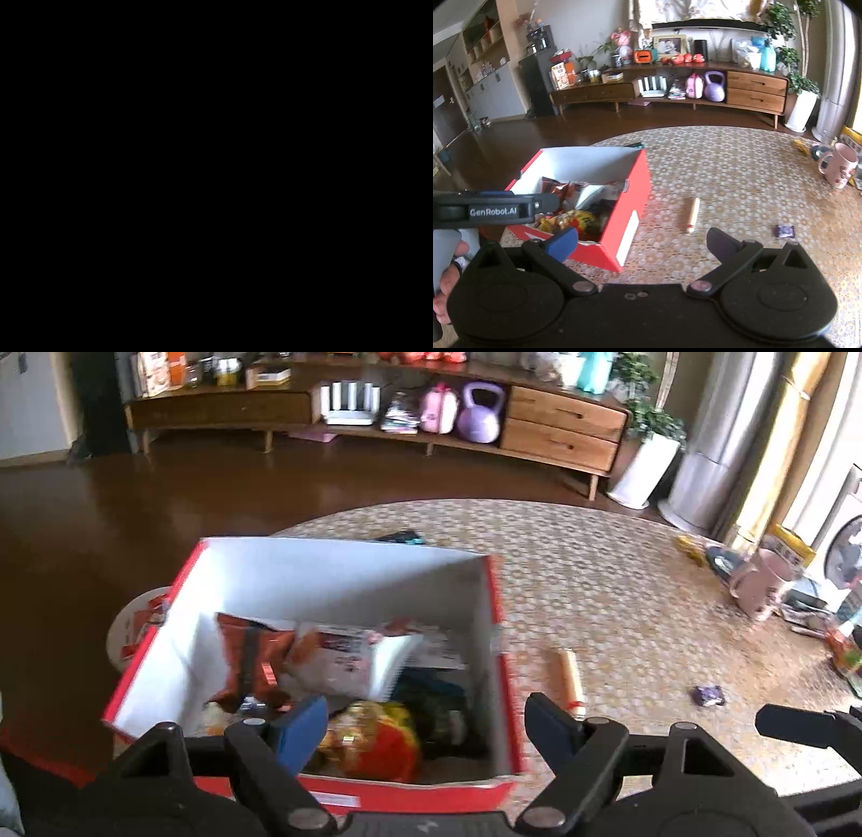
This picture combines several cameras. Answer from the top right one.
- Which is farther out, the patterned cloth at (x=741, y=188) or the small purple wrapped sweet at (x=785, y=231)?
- That's the patterned cloth.
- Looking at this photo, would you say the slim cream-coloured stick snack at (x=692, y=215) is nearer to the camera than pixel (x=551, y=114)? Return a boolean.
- true
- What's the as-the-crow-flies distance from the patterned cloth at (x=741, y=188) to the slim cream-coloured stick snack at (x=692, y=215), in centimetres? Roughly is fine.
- 14 cm
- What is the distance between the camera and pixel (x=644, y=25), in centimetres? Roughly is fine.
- About 137 cm from the camera.
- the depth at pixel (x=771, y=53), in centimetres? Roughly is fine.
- The depth is 106 cm.
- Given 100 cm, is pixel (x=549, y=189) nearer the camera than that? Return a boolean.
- true
